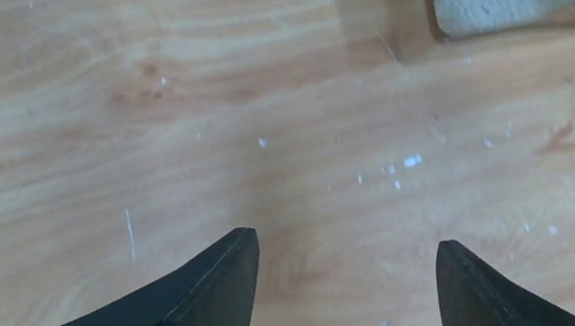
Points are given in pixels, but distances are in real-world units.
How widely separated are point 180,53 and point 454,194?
14.2cm

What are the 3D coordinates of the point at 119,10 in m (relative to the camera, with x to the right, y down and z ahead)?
(-0.073, -0.067, 0.245)

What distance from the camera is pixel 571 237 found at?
0.817 feet

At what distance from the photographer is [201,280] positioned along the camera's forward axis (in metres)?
0.106

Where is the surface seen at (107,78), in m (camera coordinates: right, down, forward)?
(-0.078, -0.037, 0.245)

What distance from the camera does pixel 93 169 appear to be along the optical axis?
244 mm

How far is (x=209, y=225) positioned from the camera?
245 millimetres

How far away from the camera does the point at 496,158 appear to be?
24.8 cm

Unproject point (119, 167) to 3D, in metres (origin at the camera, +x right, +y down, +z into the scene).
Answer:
(-0.073, 0.002, 0.245)

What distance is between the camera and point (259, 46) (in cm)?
24.6

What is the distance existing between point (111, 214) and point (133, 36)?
79 mm

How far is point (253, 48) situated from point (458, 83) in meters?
0.097

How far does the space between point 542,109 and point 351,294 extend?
129 millimetres

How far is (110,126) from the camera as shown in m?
0.245

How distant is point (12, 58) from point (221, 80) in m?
0.089

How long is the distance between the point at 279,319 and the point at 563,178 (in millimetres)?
154

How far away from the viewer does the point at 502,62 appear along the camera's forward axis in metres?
0.249

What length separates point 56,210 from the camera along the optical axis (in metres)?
0.244
